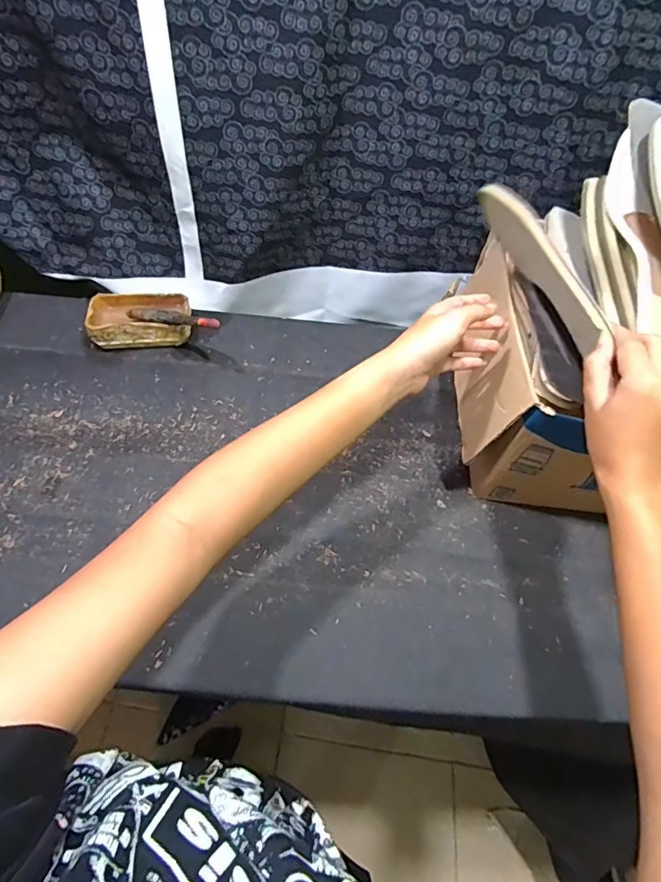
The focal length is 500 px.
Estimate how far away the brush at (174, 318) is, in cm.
62.4
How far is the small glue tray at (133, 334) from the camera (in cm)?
67.1
